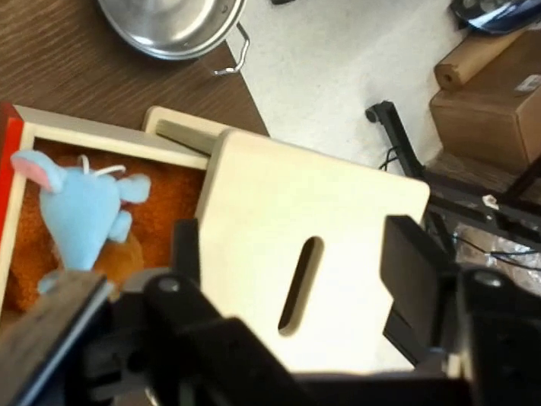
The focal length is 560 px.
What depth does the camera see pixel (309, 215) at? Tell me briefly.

The z-distance from the camera to pixel (309, 215) is 30.0 cm.

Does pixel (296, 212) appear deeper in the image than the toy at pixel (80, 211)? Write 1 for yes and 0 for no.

1

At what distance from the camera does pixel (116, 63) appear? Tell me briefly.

From where the picture was taken, pixel (116, 63) is about 33.6 cm away.

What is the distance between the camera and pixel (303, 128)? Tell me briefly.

In this image, the depth of pixel (303, 128) is roughly 123.4 cm.

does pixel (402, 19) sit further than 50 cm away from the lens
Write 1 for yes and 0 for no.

1

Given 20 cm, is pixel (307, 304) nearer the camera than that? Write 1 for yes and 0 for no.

0

